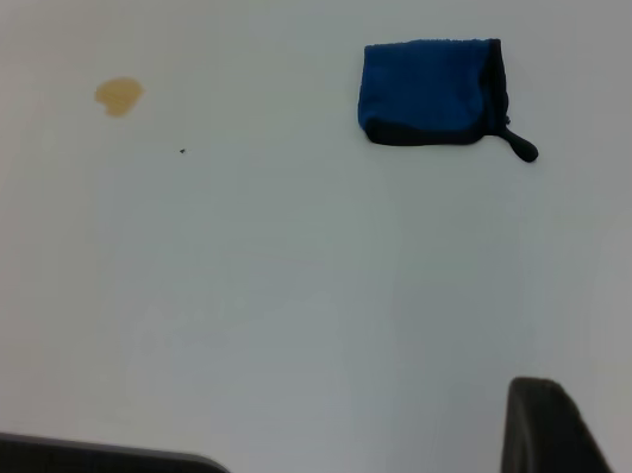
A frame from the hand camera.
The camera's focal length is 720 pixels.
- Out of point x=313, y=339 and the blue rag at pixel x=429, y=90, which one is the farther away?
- the blue rag at pixel x=429, y=90
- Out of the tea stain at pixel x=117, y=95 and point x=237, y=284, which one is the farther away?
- the tea stain at pixel x=117, y=95
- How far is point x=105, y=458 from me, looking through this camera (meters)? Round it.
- 0.47 meters
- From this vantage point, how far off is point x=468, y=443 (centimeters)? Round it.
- 47 centimeters
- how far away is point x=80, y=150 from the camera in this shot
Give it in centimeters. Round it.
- 60 centimeters
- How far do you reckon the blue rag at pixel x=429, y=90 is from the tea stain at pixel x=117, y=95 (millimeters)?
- 271 millimeters
